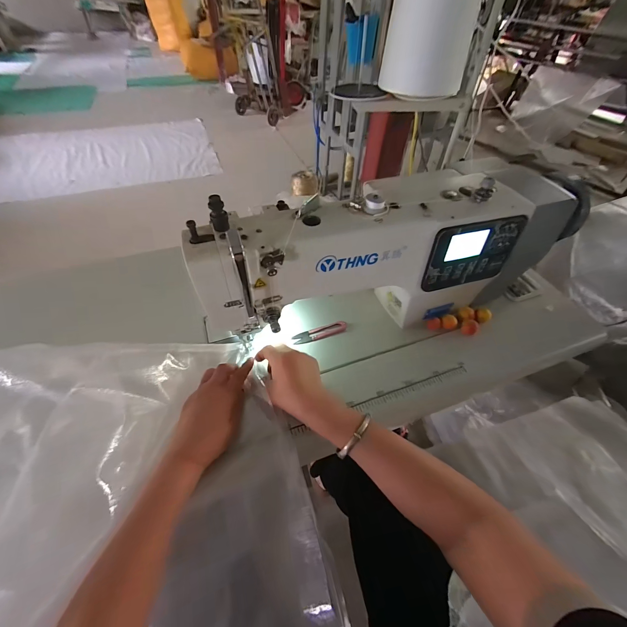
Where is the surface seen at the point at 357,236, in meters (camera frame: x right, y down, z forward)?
(0.052, -0.093, 0.350)

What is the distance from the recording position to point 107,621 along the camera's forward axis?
0.243 metres

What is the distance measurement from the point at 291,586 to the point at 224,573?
79 mm

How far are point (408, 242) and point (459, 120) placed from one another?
0.475m

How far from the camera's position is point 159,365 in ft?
1.266

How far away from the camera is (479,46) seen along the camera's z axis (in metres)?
0.538

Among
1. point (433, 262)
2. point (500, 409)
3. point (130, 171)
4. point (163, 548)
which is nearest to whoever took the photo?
point (163, 548)

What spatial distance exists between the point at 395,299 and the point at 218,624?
0.470 metres

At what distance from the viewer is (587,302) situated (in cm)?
122.1

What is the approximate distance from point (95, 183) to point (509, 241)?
2629 mm

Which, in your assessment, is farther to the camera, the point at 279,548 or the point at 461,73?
the point at 461,73

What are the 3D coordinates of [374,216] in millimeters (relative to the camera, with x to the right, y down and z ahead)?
(75, -121, 362)

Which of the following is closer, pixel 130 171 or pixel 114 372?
pixel 114 372

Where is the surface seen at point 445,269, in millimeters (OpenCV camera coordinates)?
(188, -63, 416)

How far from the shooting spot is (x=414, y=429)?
3.452 feet

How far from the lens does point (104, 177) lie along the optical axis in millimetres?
2150

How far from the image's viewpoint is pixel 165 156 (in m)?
2.371

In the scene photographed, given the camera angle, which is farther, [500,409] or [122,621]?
[500,409]

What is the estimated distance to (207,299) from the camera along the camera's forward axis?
338 mm

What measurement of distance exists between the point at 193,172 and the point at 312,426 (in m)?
2.378

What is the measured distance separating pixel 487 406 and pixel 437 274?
659 mm

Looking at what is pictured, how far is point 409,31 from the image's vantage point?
20.01 inches

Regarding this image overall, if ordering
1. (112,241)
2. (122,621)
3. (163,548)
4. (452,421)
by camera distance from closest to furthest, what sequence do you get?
(122,621), (163,548), (452,421), (112,241)
